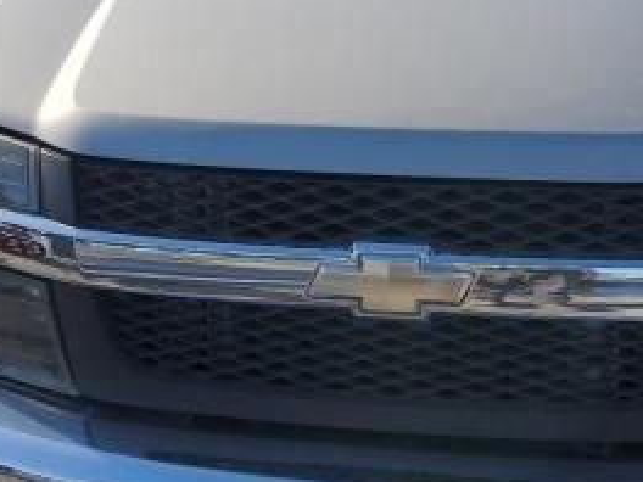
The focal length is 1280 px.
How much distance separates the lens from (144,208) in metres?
1.91

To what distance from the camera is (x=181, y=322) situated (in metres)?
1.97

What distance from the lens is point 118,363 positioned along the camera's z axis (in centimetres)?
200

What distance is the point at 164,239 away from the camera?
1.89m

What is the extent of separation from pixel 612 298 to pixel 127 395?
75 centimetres

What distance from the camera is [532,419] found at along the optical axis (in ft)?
6.09

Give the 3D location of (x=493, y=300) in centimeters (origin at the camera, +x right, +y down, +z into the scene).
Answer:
(24, 8, 178)

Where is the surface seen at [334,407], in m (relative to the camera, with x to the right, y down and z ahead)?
(0.02, 0.24, 1.92)

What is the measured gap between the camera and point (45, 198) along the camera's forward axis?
6.41 feet

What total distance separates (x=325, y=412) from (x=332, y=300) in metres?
0.20

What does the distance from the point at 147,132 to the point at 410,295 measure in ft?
1.49

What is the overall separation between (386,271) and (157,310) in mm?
388

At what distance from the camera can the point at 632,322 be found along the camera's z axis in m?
1.78

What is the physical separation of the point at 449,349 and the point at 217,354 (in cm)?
35

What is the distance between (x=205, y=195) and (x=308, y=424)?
374 mm

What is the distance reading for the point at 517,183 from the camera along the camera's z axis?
5.75ft

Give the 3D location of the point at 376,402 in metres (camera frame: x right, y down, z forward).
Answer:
(0.08, 0.24, 1.91)

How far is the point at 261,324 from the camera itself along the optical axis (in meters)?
1.93
